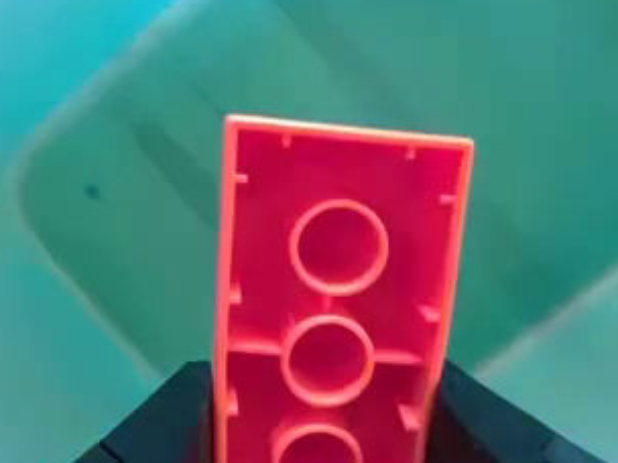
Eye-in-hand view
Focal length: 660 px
Question: What's the depth of the spot at pixel [96, 183] in this frame, in m? Tell me briefly.
Answer: Roughly 0.149m from the viewpoint.

Question: which one closer to camera, the spot at pixel [177, 455] or the spot at pixel [47, 51]? Answer in a sentence.
Answer: The spot at pixel [177, 455] is the nearer one.

Question: Say the depth of the spot at pixel [3, 340]. Use m. Tell me briefly.
Answer: 0.153m or so.

Question: how far is it the spot at pixel [96, 183] to the spot at pixel [3, 340]
Use m. Tell me briefly.
Answer: Around 0.046m.

Question: How far away does the spot at pixel [590, 350] sit from the point where this was shot, in m? Tell me briefly.
Answer: 0.162m or so.

Question: Find the depth of the spot at pixel [112, 155]. Use m. Tell me briefly.
Answer: Roughly 0.148m from the viewpoint.

